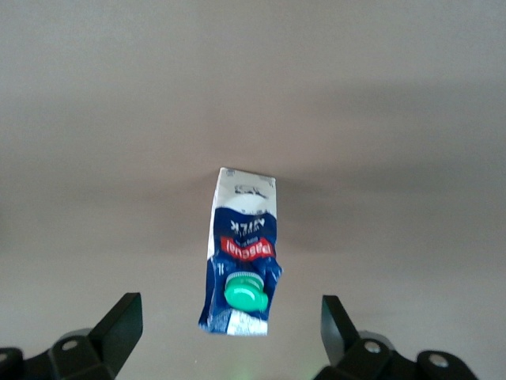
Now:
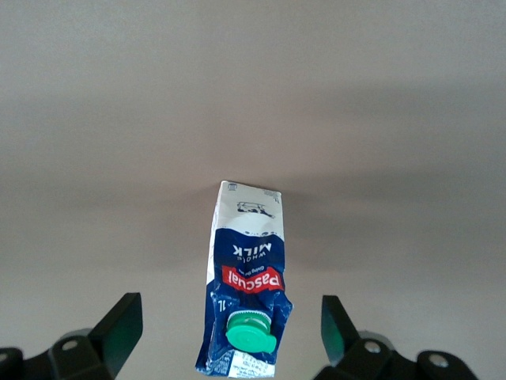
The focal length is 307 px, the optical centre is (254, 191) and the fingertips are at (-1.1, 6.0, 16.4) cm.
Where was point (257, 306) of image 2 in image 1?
[251, 270]
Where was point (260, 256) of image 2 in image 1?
[254, 231]
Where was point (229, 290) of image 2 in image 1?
[227, 257]
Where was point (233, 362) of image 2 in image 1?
[231, 321]
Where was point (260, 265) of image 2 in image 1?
[254, 236]
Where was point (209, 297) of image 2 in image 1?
[210, 264]
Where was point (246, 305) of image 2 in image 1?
[241, 268]
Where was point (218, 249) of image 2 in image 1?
[217, 224]
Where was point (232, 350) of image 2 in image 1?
[229, 309]
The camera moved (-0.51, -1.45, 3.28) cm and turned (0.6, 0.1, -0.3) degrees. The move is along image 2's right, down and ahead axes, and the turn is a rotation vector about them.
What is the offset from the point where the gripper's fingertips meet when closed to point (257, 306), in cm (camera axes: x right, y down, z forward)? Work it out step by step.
Match in image 1: (251, 270)
Lens distortion: small
Corrected for the turn = (251, 270) rotated by (-0.6, -0.1, 0.3) degrees = (250, 273)
Parallax in y = 273 - 306 = -33 px
Pixels from centre = 273 - 191 = 82 px
Depth = (focal length * move down - pixels from centre * move ahead) / parallax = (307 * (-1.45) - 82 * 3.28) / (-33) = (-445.15 - 268.96) / (-33) = -714.11 / (-33) = 21.6 cm
Right of the camera = (x - centre x) * depth / focal length = (257 - 254) * 21.6 / 307 = 0.2 cm
Down from the camera = (y - centre y) * depth / focal length = (306 - 191) * 21.6 / 307 = 8.1 cm
From the fingertips = (right, down, depth) - fingertips = (0.2, 8.1, 21.6) - (-1.1, 6.0, 16.4) = (1.3, 2.1, 5.2) cm
Between the fingers? no
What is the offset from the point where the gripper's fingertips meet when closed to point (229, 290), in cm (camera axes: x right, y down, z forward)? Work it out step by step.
Match in image 1: (227, 257)
Lens distortion: small
Corrected for the turn = (227, 257) rotated by (-0.6, -0.1, 0.3) degrees = (226, 260)
Parallax in y = 260 - 290 = -30 px
Pixels from centre = 260 - 191 = 69 px
Depth = (focal length * move down - pixels from centre * move ahead) / parallax = (307 * (-1.45) - 69 * 3.28) / (-30) = (-445.15 - 226.32) / (-30) = -671.47 / (-30) = 22.4 cm
Right of the camera = (x - centre x) * depth / focal length = (229 - 254) * 22.4 / 307 = -1.8 cm
Down from the camera = (y - centre y) * depth / focal length = (290 - 191) * 22.4 / 307 = 7.2 cm
From the fingertips = (right, down, depth) - fingertips = (-1.8, 7.2, 22.4) - (-1.1, 6.0, 16.4) = (-0.7, 1.2, 6.0) cm
Between the fingers? no
